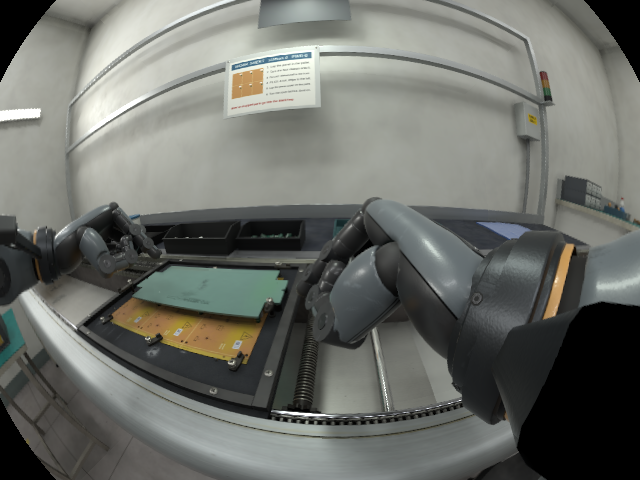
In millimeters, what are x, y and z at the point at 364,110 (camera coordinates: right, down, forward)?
(157, -456, 652)

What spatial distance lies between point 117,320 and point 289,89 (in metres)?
0.715

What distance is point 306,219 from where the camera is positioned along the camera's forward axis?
663 mm

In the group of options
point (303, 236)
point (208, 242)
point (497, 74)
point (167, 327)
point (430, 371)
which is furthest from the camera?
point (497, 74)

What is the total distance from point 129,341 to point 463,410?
1.080ft

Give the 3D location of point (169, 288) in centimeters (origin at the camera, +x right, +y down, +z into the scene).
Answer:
(-21.6, 7.0, 25.1)

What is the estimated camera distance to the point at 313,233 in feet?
1.699

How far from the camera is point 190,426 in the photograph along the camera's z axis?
90mm

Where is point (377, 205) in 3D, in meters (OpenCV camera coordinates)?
(0.032, -0.019, 0.117)

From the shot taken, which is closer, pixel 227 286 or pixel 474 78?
pixel 227 286

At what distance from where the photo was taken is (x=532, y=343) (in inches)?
0.52

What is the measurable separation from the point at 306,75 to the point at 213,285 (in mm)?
650

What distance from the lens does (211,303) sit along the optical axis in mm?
227

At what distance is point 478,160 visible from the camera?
66.3 centimetres

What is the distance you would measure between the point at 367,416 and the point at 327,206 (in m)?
0.601

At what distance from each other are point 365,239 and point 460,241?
7.5 centimetres

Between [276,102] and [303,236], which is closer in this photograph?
[303,236]

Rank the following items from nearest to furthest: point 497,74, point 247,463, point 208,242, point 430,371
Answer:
point 247,463, point 430,371, point 208,242, point 497,74

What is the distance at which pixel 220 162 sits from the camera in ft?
2.430

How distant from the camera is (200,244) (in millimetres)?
384

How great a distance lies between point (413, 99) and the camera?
61.9cm

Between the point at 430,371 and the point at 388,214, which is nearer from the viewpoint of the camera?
the point at 388,214

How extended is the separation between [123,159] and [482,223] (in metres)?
1.645
